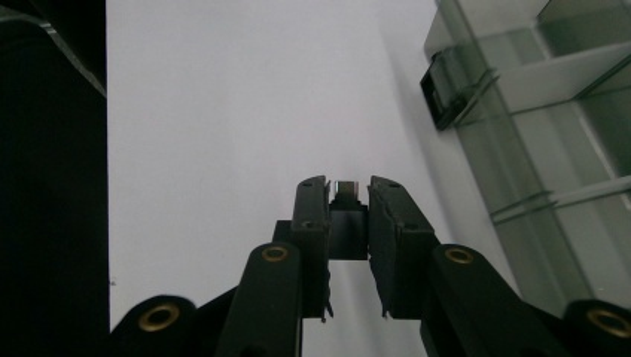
Find the distance between the dark latch located at (438,89) and the spot at (168,20). Report lengths in mm.
156 millimetres
Compare the spot at (616,222) with the spot at (48,207): which one is closer to the camera?
The spot at (616,222)
Tell me the distance from the camera to the spot at (604,58). Report lengths in mm.
125 millimetres
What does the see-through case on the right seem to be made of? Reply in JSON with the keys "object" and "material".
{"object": "see-through case", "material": "clear plastic or glass"}
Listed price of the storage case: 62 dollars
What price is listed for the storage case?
62 dollars
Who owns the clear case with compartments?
The photo can't show who owns it.
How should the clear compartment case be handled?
Lift it gently with support from below and avoid knocking its clear walls, since they could scratch or crack.
